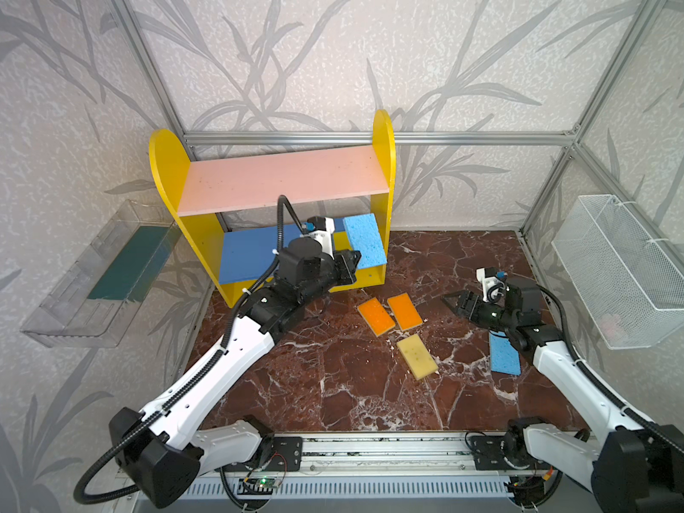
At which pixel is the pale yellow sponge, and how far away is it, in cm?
(413, 352), 90.2 cm
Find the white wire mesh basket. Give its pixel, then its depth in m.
(620, 304), 0.795 m
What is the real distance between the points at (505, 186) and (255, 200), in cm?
87.4
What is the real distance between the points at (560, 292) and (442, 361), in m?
0.52
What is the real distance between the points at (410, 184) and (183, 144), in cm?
73.9
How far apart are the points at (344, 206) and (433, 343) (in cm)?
59.8
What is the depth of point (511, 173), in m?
1.10
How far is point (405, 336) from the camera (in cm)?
95.4
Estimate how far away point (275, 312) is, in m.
0.50
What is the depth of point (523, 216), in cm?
123.7
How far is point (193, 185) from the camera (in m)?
0.77
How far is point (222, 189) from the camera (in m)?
0.76
